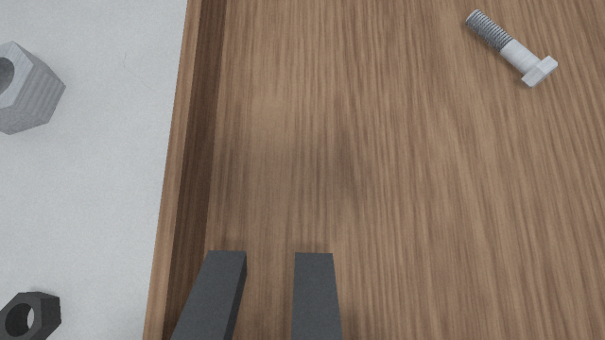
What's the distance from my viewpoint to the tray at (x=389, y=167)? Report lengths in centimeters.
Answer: 14.5 centimeters
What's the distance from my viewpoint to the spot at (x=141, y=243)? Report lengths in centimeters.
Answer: 15.2 centimeters
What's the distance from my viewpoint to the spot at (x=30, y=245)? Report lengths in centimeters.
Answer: 15.9 centimeters
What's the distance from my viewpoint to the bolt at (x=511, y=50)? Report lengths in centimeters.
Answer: 14.3 centimeters
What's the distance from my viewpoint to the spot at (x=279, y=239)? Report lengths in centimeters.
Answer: 14.2 centimeters
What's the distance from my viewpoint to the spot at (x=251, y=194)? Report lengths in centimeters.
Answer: 14.9 centimeters
